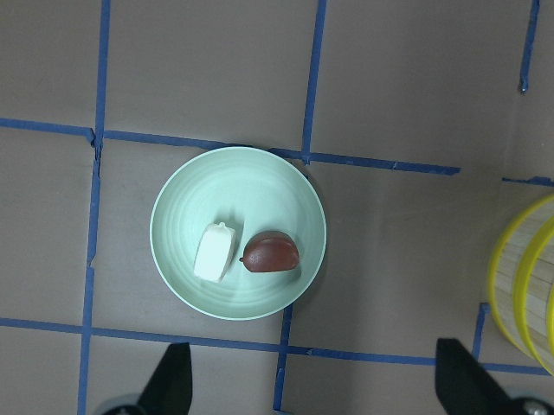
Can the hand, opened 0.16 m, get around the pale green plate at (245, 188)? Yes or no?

No

